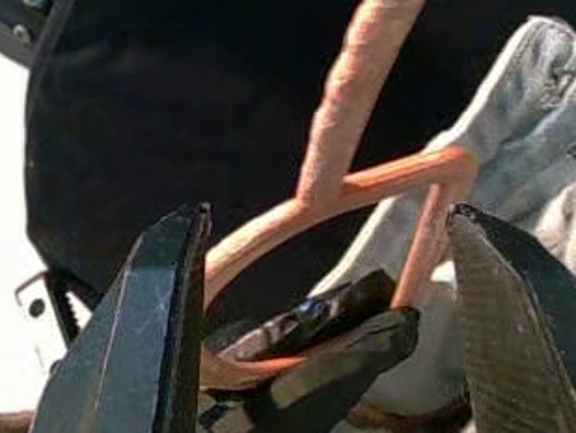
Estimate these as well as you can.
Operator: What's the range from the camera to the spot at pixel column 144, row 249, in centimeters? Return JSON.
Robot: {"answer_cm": 9.1}
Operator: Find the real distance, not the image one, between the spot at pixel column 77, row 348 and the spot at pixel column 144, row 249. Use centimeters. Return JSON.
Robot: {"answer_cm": 1.6}
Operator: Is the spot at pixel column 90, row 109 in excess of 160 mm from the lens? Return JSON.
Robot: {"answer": true}
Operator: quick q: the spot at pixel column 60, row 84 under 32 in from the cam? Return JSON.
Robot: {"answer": true}
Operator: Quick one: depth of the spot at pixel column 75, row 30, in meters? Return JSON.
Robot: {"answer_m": 0.341}
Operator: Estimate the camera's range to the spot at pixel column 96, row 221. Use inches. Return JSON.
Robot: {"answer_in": 14.7}
